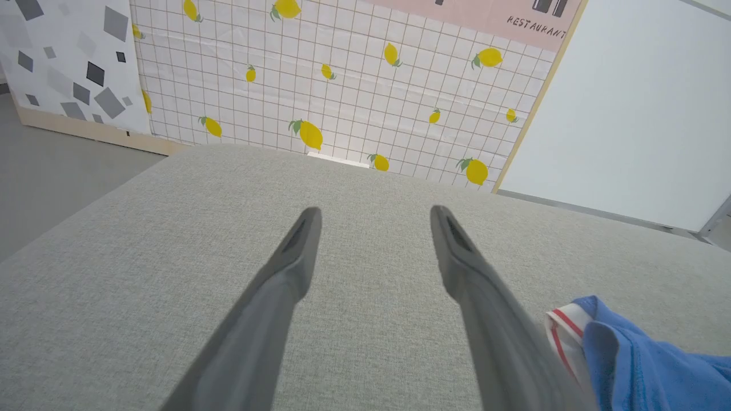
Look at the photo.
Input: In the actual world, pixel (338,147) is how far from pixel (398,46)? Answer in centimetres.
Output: I'd say 36.6 centimetres.
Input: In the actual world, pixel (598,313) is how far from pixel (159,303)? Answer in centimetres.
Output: I'd say 32.8 centimetres.
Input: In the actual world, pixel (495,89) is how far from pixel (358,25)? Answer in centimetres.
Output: I'd say 44.8 centimetres.
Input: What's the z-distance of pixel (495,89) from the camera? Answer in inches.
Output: Looks like 33.1 inches.
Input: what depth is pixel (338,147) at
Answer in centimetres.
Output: Looks like 96.9 centimetres.
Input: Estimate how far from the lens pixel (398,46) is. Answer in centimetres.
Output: It's about 80.0 centimetres away.
